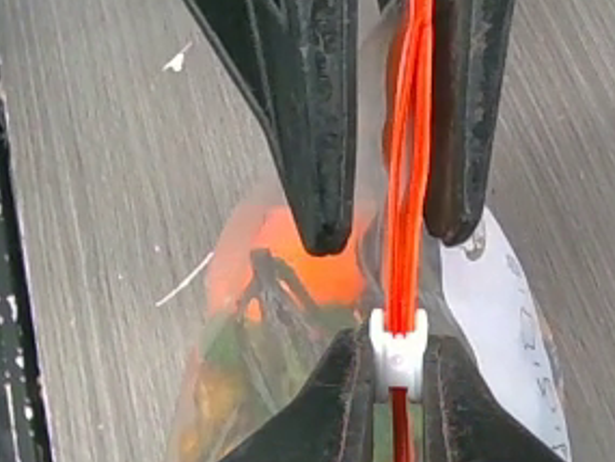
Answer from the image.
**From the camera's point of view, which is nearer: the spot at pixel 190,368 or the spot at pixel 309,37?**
The spot at pixel 309,37.

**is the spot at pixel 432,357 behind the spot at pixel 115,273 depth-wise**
No.

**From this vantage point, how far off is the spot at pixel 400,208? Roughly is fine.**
About 14 centimeters.

